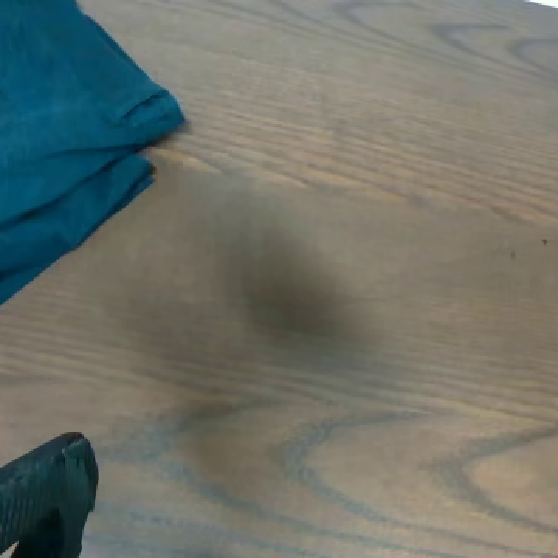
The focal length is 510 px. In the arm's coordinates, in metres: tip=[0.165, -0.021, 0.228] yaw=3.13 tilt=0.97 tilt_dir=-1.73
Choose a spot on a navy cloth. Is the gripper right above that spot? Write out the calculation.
Navy cloth: pixel (2, 110)
Spot straight below the gripper: (244, 521)
Gap right in the picture ~ -0.202 m
Gap up in the picture ~ 0.261 m
Picture right, in the arm's axes = (cos(yaw), sin(yaw)) = (cos(3.13), sin(3.13)) = (-1.000, 0.012)
Picture up, in the arm's axes = (-sin(yaw), cos(yaw)) = (-0.012, -1.000)
Move = gap right * picture right + gap up * picture up = -0.202 * (-1.000, 0.012) + 0.261 * (-0.012, -1.000) = (0.199, -0.263) m
New position = tip + move = (0.165, -0.021) + (0.199, -0.263) = (0.364, -0.284) m
Length of the move = sqrt(0.199**2 + (-0.263)**2) = 0.330 m
Lined up (within 0.02 m)? 0.330 >= 0.02, so no
